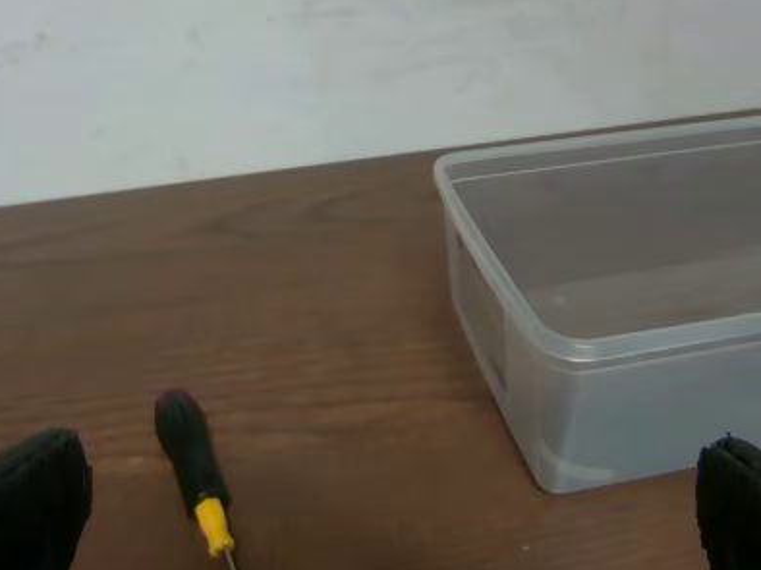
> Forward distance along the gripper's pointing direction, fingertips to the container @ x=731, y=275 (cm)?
29.8 centimeters
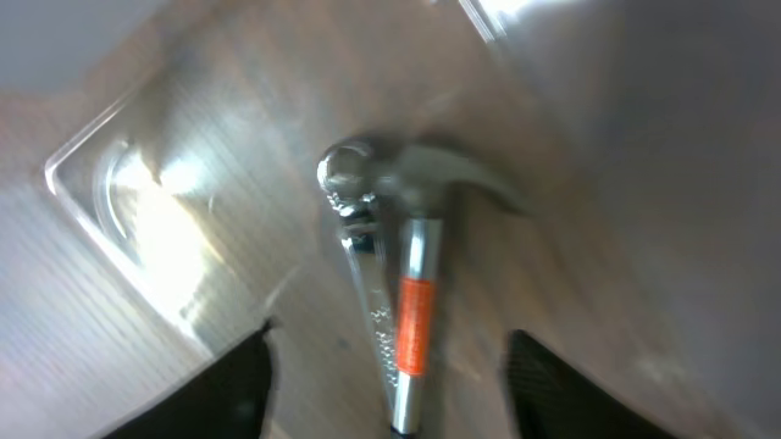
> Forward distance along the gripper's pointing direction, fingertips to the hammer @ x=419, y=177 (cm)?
5.7 centimeters
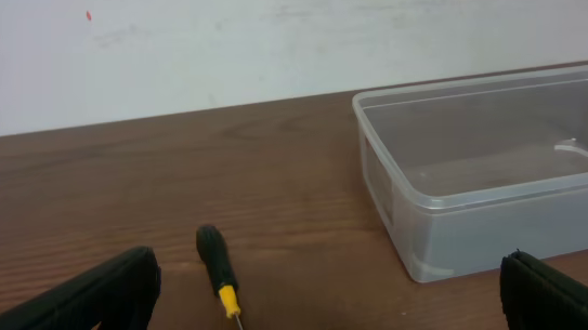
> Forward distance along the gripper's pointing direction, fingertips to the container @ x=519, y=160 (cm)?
29.8 centimeters
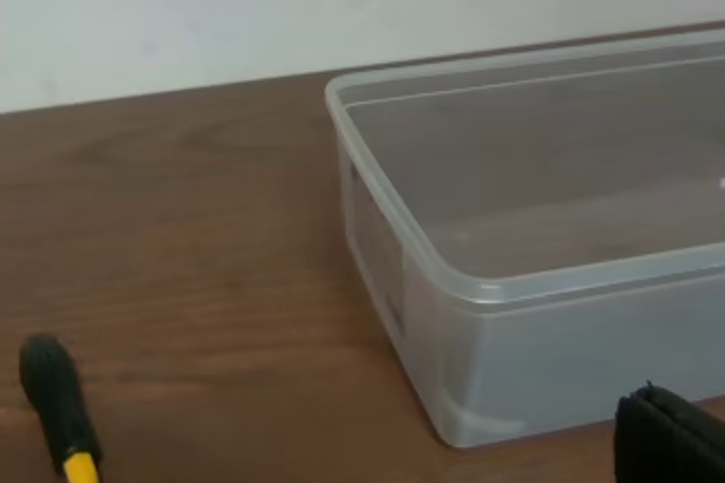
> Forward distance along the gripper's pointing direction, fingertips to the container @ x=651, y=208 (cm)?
29.8 centimeters
